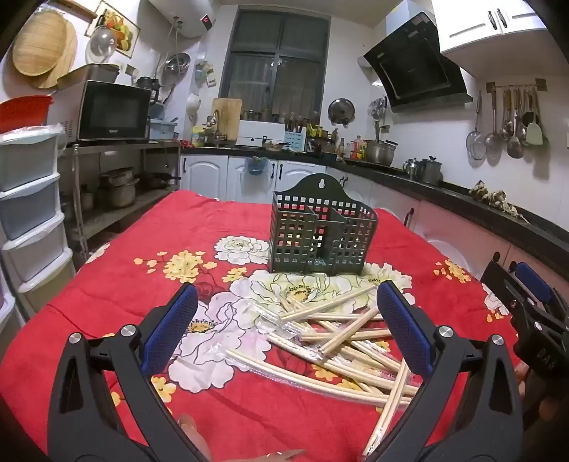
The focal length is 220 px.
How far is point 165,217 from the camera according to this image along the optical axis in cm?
50.1

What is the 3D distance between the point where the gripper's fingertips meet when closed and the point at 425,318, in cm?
8.4

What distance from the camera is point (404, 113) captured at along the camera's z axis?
58.20 inches

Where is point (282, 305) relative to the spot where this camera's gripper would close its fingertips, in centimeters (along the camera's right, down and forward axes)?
(-0.2, 7.1, 14.9)

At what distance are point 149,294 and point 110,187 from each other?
1021 mm

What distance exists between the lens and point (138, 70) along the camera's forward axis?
3.623ft

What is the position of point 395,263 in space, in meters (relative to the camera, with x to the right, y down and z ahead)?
(0.238, 0.079, 0.421)

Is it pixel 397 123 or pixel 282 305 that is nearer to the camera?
pixel 282 305

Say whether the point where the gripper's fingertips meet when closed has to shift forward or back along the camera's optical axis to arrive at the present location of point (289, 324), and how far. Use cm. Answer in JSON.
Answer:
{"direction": "forward", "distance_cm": 10.3}

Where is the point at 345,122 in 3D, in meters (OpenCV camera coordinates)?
(0.680, -1.145, 2.166)

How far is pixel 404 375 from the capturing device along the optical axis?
16.0cm

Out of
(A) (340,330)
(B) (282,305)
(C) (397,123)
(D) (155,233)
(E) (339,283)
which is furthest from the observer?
(C) (397,123)

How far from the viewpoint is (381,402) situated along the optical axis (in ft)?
0.453

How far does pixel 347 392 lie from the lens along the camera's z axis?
153 millimetres

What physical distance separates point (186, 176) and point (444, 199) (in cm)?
180.7

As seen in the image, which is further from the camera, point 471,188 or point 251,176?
point 251,176

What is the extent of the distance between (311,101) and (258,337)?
2.505 m

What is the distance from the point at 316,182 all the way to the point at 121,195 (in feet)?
3.558

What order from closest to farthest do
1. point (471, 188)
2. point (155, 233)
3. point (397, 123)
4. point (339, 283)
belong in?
point (339, 283), point (155, 233), point (471, 188), point (397, 123)

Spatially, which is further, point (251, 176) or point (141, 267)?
point (251, 176)

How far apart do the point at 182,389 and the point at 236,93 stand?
8.629 ft

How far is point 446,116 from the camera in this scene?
3.288 feet

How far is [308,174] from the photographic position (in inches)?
70.93

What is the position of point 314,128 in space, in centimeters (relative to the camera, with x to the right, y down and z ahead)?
(32.0, -103.9, 214.2)

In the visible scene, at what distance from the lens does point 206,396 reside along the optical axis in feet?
0.451

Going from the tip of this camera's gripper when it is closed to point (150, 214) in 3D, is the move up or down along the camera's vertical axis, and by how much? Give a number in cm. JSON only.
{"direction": "up", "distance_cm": 6.6}

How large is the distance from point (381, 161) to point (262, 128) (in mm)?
1320
